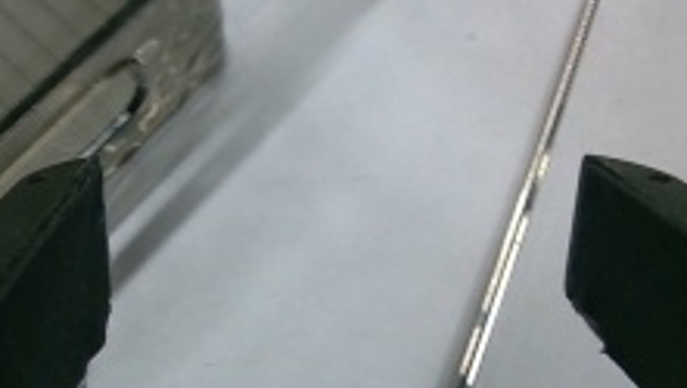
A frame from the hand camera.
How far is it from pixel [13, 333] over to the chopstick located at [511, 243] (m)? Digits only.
0.162
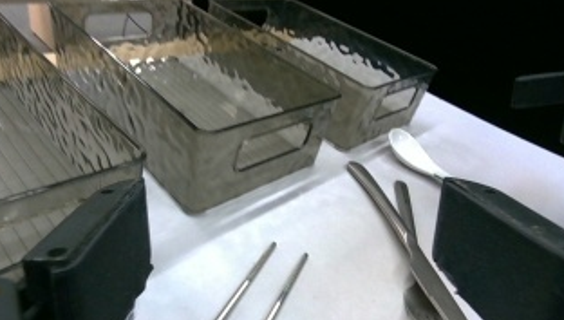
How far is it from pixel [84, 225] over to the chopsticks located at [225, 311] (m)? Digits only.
0.182
